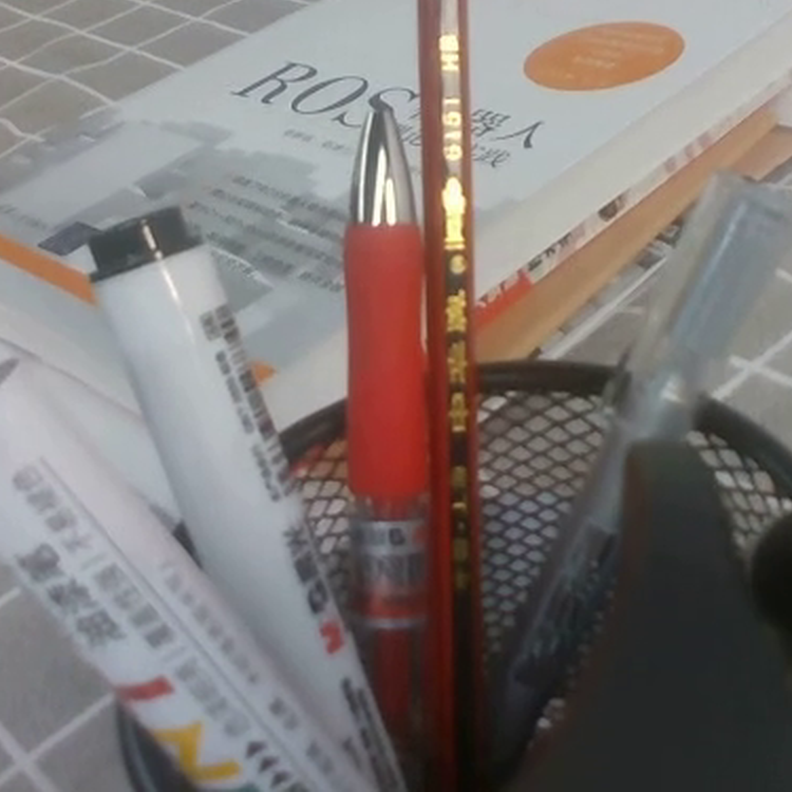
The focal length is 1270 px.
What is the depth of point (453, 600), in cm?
18.2
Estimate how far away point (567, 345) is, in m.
0.35
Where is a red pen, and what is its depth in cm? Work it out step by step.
Pixel: (383, 243)
Endpoints: (377, 102), (395, 742)
Size in the image = √((395 − 377)² + (742 − 102)²) = 640 px
True size ≈ 9.0 cm
Distance from the camera = focal length × true size / size in the image = 1270 × 9.0 / 640 = 17.9 cm
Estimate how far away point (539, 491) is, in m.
0.19
